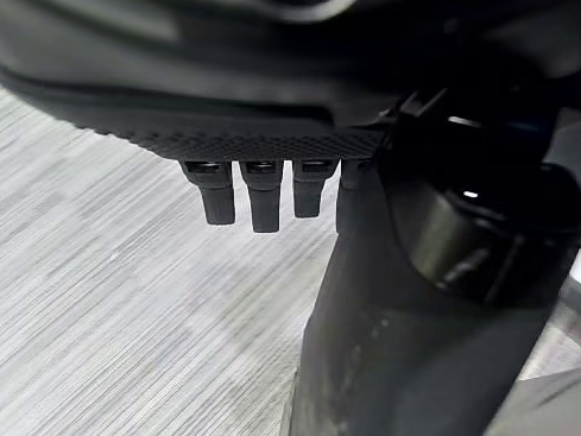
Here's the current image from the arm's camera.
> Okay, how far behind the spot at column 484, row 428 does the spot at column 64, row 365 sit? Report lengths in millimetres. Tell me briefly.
Close to 466mm.
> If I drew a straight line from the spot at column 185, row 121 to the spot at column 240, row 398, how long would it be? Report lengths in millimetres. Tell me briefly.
About 517mm.
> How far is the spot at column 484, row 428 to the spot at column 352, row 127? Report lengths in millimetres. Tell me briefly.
Around 56mm, point to point.
